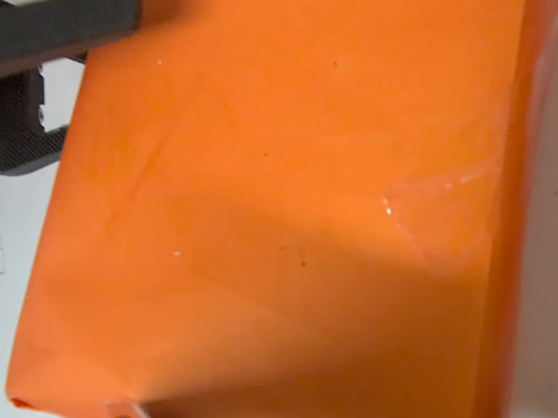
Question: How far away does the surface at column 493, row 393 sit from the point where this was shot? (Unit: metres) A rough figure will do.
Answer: The depth is 0.08m.

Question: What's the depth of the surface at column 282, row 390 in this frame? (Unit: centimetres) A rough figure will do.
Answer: Depth: 9cm.

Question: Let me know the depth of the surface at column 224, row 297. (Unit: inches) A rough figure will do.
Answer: 4in from the camera.

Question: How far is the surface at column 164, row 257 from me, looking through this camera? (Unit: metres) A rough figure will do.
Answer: About 0.11m from the camera.

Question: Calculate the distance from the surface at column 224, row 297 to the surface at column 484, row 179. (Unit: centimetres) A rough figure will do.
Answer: Somewhere around 6cm.

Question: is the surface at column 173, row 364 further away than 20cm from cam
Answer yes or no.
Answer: no

